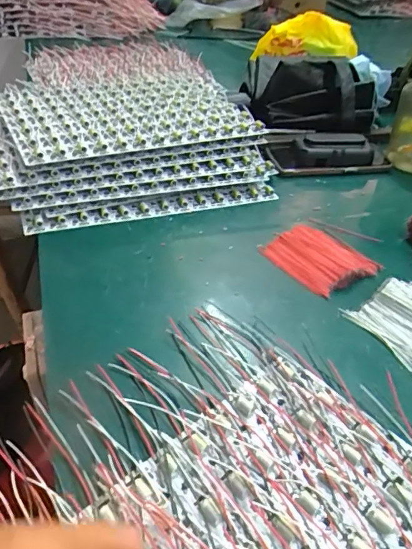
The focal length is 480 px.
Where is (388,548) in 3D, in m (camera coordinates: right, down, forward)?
(0.100, 0.150, 0.268)

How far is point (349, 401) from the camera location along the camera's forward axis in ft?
1.116

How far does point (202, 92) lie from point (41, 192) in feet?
0.951

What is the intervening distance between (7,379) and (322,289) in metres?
0.483

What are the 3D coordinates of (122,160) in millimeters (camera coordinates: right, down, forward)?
(-92, -126, 528)

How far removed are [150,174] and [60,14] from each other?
2.477ft

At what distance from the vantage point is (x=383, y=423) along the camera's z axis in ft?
1.084

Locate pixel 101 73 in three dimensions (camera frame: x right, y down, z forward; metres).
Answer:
(-0.187, -0.359, 0.851)

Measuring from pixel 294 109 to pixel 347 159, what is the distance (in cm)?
13.0

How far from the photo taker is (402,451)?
31.4 cm

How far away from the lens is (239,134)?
581mm

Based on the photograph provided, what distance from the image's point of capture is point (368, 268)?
45.9 centimetres

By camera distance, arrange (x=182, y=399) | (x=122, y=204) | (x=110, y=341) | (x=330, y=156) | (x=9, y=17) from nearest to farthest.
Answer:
(x=182, y=399)
(x=110, y=341)
(x=122, y=204)
(x=330, y=156)
(x=9, y=17)

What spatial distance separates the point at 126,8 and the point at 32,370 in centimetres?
95.8

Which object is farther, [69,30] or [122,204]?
[69,30]

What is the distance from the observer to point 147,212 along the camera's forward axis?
0.528 meters

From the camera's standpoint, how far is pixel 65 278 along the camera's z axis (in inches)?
17.11

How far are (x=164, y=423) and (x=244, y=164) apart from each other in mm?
350

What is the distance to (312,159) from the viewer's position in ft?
2.036

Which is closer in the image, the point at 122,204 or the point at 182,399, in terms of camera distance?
the point at 182,399

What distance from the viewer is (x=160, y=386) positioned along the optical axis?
0.346 m

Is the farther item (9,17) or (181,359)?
(9,17)

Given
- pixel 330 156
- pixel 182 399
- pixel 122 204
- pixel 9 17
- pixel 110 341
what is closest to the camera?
pixel 182 399
